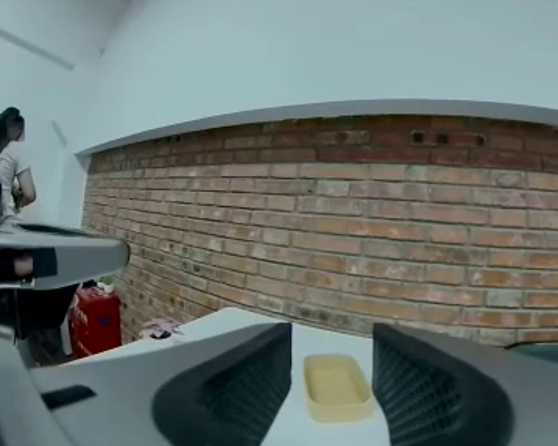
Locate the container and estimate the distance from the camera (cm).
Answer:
(335, 390), 40.2 cm

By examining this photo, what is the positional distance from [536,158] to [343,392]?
798mm

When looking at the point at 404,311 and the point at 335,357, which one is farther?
the point at 404,311

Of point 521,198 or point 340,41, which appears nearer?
point 521,198

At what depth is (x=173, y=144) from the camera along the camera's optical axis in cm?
112.8

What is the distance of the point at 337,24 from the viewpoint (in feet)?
1.92

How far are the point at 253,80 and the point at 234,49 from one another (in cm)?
21.5

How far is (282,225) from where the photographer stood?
31.29 inches

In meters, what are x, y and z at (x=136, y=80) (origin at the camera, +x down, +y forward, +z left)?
(-0.781, 1.157, 0.845)

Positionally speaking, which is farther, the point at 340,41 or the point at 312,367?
the point at 340,41

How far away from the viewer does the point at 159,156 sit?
117.9 centimetres

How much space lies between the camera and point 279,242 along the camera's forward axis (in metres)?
0.80

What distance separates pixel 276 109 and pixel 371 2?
18.90 inches

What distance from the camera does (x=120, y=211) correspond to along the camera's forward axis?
135.1 cm

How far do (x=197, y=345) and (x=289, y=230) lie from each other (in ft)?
2.29

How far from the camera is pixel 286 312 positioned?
2.534 feet

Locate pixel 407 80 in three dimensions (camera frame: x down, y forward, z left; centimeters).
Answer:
(-37.2, 48.3, -31.8)

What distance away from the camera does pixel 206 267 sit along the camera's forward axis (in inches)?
37.70
